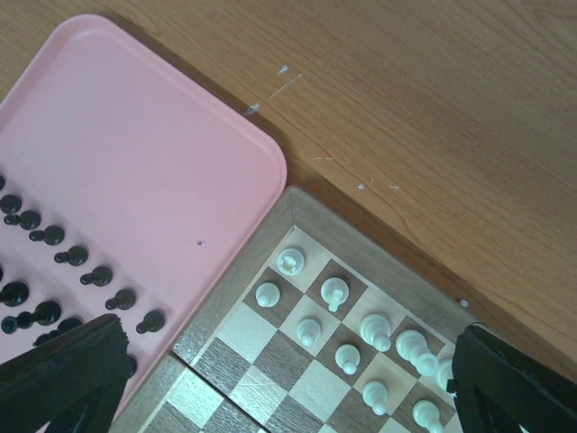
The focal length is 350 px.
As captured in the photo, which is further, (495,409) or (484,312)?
(484,312)

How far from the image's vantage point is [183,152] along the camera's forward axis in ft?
0.89

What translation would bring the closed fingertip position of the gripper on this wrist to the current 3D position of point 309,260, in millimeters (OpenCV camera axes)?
(13, -4, 141)

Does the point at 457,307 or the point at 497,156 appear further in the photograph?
the point at 497,156

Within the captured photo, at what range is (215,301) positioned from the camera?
24.1 centimetres

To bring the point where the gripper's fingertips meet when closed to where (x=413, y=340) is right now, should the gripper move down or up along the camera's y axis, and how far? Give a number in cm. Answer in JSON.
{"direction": "down", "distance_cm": 4.6}

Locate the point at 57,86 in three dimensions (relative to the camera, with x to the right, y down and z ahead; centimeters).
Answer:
(-18.7, -10.4, 28.1)

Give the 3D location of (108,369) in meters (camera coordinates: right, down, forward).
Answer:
(-0.042, 0.036, 0.082)

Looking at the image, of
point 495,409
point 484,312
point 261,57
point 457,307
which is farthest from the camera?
point 261,57

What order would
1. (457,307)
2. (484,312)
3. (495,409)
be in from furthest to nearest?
(484,312) > (457,307) > (495,409)

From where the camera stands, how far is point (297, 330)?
23.2 centimetres

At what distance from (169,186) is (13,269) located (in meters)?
0.14

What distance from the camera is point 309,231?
9.34 inches

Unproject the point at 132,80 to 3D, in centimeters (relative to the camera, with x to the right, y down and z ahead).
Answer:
(-12.4, -10.6, 27.6)

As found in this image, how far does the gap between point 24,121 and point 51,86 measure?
36 millimetres

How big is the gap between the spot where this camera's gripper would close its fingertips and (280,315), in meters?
0.14

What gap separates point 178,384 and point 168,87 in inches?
8.63

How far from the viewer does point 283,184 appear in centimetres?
25.0

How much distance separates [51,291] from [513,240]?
1.148 feet

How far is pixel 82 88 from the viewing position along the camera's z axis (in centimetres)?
27.9

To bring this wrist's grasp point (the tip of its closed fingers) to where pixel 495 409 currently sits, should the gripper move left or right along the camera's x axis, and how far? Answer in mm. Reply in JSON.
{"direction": "right", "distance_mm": 45}

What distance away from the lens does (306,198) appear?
23.9 centimetres

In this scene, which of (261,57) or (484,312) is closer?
(484,312)

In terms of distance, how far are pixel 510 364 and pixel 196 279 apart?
22.8 cm

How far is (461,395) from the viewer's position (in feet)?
0.29

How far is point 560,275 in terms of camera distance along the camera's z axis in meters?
0.24

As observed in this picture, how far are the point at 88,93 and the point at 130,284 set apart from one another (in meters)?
0.15
